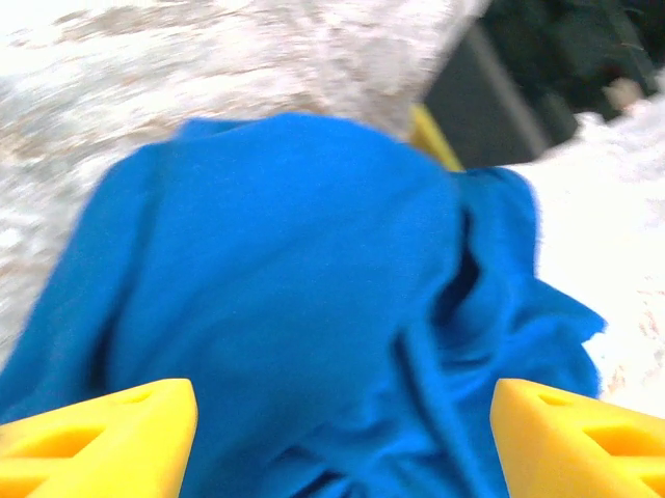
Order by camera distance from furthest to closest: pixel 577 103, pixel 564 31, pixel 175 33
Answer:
pixel 175 33
pixel 577 103
pixel 564 31

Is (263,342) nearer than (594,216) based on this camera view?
Yes

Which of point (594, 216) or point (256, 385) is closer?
point (256, 385)

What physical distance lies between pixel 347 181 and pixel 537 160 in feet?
0.25

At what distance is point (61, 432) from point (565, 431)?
0.09m

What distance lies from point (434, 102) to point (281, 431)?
14.2 cm

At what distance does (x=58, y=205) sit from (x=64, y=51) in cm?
11.4

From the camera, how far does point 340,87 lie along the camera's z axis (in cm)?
30.0

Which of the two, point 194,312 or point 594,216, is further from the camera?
point 594,216

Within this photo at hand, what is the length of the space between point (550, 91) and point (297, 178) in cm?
10.1

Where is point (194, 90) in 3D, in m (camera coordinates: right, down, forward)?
(-0.097, -0.108, 0.276)

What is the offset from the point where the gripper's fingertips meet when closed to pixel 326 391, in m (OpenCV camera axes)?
(-0.005, 0.015, 0.051)

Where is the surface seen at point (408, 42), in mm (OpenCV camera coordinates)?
(58, -169, 330)

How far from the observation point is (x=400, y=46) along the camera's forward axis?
32.7cm

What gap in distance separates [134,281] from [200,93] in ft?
0.57

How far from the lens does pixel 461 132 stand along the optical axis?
0.559 feet

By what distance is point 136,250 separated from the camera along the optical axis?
0.497ft

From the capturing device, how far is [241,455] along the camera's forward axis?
0.14m

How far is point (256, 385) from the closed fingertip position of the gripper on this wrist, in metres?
0.06

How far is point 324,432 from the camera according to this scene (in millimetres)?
146

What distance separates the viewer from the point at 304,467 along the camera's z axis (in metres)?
0.14

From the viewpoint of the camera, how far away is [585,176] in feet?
1.03

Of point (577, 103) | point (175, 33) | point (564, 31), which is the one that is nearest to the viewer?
point (564, 31)

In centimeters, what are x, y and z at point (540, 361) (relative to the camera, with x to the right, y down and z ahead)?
(10.7, 5.9, 21.3)

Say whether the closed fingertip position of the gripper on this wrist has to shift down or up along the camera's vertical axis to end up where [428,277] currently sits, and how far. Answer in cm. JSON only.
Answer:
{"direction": "up", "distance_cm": 2.4}

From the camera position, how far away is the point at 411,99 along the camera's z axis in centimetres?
31.0

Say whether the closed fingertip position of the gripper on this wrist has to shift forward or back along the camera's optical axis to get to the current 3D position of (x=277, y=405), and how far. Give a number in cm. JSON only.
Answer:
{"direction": "forward", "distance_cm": 4.7}
